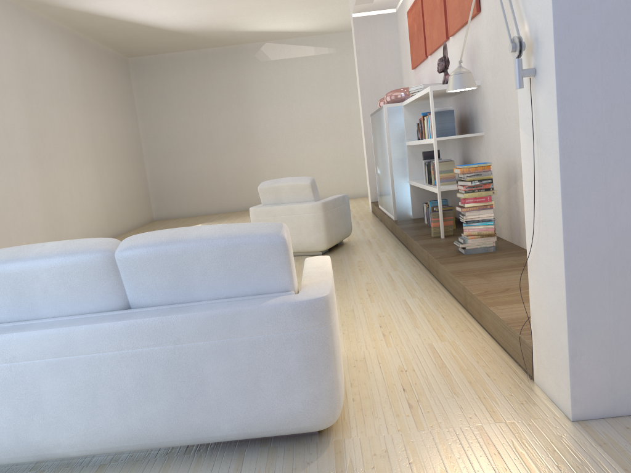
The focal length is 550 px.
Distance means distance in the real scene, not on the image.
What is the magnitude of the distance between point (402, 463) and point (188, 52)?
451 inches

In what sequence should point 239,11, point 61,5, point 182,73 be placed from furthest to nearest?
point 182,73, point 239,11, point 61,5

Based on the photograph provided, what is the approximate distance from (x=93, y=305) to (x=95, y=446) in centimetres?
53

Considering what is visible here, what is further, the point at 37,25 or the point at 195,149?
the point at 195,149

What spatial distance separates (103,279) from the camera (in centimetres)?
203

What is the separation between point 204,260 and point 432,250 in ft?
9.66

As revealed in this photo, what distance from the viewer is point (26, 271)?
200cm

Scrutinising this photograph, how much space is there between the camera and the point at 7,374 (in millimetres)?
1984

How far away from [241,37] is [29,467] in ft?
33.7

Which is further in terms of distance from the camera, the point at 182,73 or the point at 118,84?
the point at 182,73

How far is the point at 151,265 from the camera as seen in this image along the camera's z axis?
2009mm

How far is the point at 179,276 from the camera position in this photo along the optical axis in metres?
2.03

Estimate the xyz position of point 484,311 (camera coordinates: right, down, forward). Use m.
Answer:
(0.93, 0.42, 3.02)

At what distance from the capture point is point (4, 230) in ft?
21.5

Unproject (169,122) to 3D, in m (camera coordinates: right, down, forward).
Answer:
(-3.22, -2.51, 12.06)

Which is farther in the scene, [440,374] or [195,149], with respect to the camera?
[195,149]

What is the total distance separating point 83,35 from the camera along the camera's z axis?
958 centimetres

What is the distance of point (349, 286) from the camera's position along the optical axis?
14.4 feet

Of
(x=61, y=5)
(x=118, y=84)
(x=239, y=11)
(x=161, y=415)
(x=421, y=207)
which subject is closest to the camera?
(x=161, y=415)

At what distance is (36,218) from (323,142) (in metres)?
6.47

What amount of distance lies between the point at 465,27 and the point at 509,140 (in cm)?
149

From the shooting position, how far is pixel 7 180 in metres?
6.75

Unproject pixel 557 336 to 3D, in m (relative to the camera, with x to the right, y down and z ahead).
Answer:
(0.91, 0.38, 2.05)
